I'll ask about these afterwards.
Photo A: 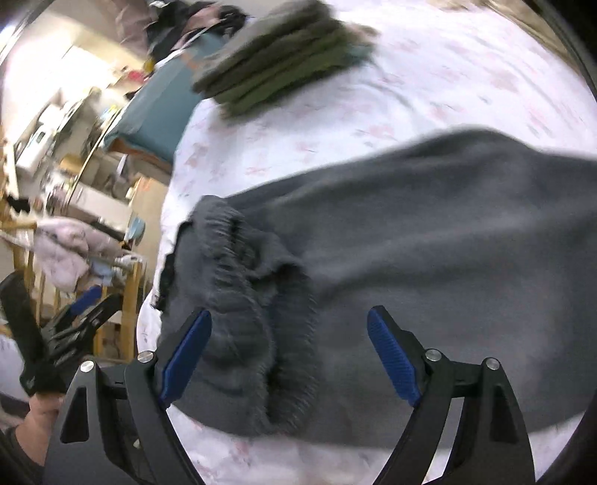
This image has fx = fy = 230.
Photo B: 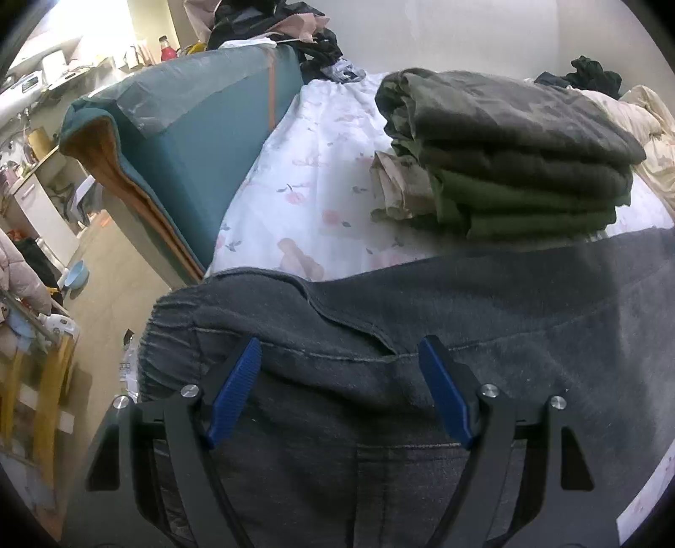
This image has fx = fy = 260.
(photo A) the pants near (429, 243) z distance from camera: 158 mm
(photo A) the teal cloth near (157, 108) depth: 462 mm
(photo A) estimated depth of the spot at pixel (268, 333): 192 mm
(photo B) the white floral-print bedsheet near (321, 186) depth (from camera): 283 mm
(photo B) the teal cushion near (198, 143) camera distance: 202 mm
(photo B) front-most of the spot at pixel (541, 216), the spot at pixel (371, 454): The spot at pixel (371, 454)
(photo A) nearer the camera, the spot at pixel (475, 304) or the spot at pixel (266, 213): The spot at pixel (475, 304)
